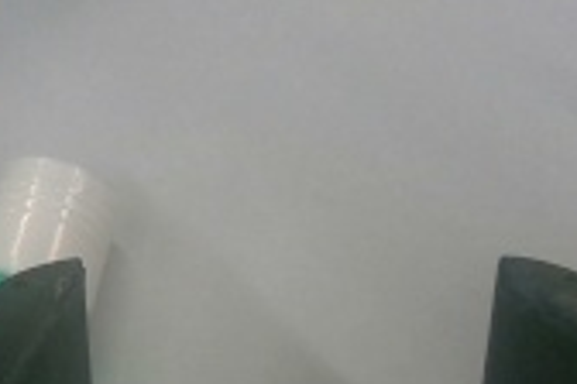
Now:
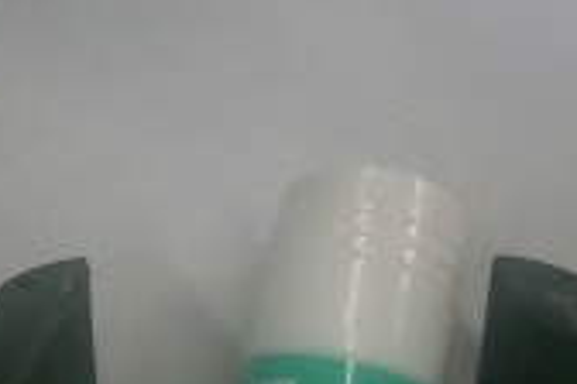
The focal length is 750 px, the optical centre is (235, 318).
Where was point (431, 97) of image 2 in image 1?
[130, 118]
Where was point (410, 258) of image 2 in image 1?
[62, 211]
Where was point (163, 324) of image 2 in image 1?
out of view
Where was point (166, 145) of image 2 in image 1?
out of view
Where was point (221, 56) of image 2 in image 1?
out of view
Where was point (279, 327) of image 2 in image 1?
out of view
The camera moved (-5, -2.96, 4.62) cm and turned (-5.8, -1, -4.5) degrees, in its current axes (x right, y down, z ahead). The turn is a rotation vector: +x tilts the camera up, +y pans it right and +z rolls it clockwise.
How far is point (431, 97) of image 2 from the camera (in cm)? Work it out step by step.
Match in image 1: (130, 118)
Lens distortion: small
Corrected for the turn = (130, 118) rotated by (5.8, 1, 4.5) degrees = (160, 27)
Disparity in x = 160 - 431 = -271 px
Pixels from centre = 160 - 235 = -75 px
Depth = (focal length * move right - pixels from centre * move ahead) / disparity = (750 * (-5) - (-75) * 4.62) / (-271) = (-3750 - (-346.5)) / (-271) = -3403.5 / (-271) = 12.6 cm
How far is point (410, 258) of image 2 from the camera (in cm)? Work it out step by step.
Match in image 1: (62, 211)
Lens distortion: small
Corrected for the turn = (62, 211) rotated by (5.8, 1, 4.5) degrees = (84, 120)
Disparity in x = 84 - 410 = -326 px
Pixels from centre = 84 - 235 = -151 px
Depth = (focal length * move right - pixels from centre * move ahead) / disparity = (750 * (-5) - (-151) * 4.62) / (-326) = (-3750 - (-697.62)) / (-326) = -3052.38 / (-326) = 9.4 cm
